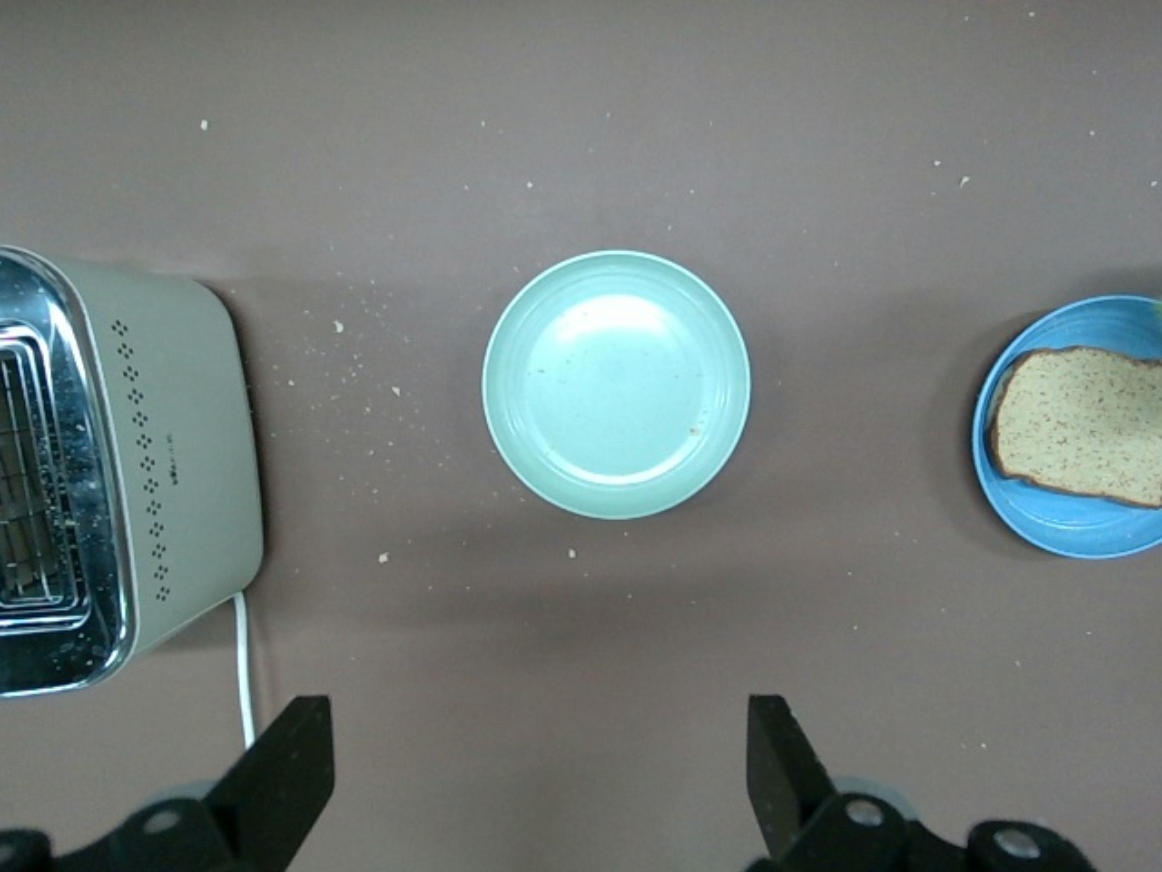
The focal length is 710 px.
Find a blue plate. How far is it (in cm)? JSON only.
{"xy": [614, 362], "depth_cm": 53.0}
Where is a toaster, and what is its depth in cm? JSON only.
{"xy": [131, 504], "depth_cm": 38.7}
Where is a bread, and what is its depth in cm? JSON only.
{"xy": [1075, 427], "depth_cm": 51.5}
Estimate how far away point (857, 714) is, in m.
0.571
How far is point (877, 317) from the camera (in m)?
0.529
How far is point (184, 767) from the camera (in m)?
0.584
